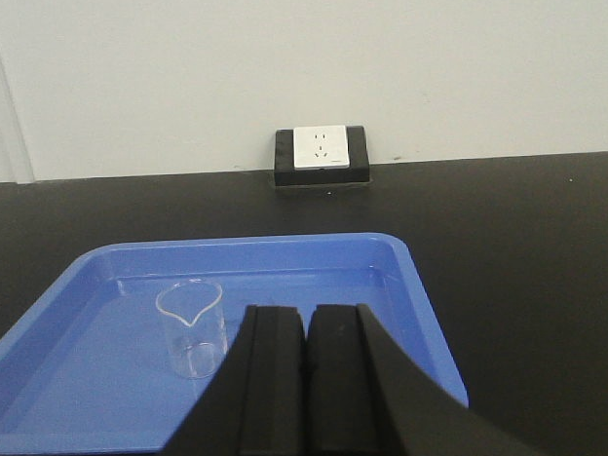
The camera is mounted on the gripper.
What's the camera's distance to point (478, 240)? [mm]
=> 559 mm.
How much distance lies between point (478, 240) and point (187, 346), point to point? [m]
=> 0.352 m.
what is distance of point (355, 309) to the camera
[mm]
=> 114 mm.
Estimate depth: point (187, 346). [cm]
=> 37.8 cm.
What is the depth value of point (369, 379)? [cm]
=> 8.9 cm.
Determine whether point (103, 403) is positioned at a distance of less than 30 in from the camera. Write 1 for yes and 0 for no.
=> 1
